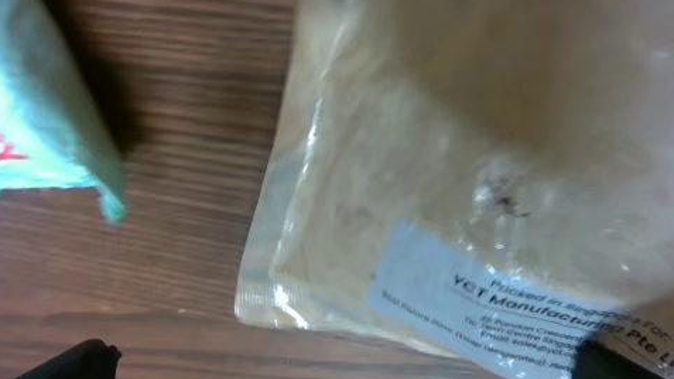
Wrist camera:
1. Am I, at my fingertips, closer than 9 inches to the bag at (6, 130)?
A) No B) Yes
B
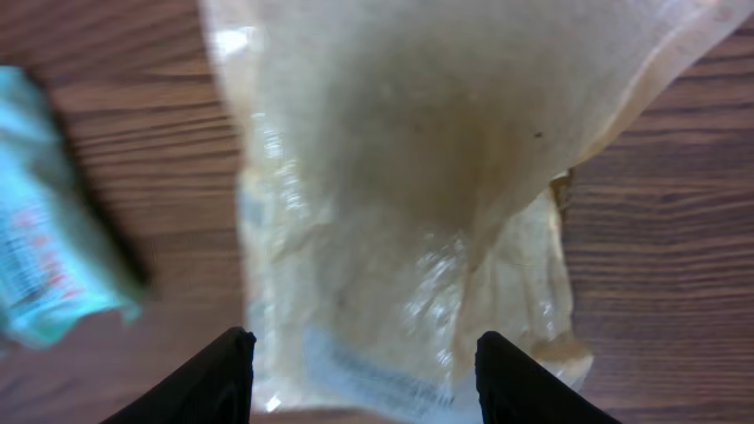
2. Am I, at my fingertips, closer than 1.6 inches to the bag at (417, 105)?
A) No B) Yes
A
